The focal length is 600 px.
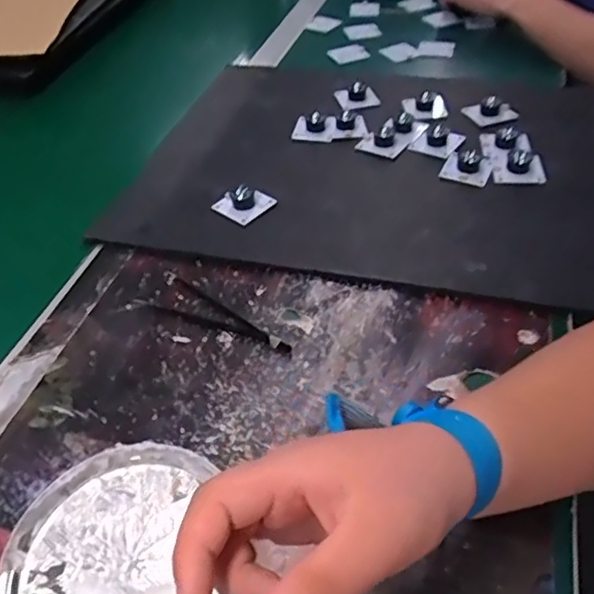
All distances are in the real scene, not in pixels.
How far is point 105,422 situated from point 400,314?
8.61 inches

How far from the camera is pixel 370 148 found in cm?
59.7

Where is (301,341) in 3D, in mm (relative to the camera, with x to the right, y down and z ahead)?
(4, 32, 430)

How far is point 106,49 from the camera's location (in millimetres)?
803

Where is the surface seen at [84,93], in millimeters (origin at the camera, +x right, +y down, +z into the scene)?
(-287, -275, 809)

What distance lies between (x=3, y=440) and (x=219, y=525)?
0.246 meters

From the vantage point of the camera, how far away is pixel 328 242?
1.627 ft

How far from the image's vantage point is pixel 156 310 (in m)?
0.458

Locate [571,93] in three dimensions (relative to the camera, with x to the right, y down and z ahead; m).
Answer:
(0.309, -0.230, 0.669)

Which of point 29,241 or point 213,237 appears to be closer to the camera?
point 213,237

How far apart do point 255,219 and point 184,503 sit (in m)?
0.259

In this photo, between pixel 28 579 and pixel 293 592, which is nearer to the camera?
pixel 293 592

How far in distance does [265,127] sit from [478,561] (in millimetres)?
495

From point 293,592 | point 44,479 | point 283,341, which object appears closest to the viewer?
point 293,592

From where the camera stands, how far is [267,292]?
1.538 feet

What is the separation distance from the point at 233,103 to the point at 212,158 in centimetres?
14.5

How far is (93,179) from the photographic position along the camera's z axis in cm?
89.1

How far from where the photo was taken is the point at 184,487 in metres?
0.352

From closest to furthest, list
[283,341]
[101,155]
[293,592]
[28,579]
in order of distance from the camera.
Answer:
1. [293,592]
2. [28,579]
3. [283,341]
4. [101,155]

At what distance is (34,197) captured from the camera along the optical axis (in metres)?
0.886

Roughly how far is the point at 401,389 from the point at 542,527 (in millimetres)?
115

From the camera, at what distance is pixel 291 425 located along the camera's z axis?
381mm

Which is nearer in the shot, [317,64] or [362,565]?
[362,565]
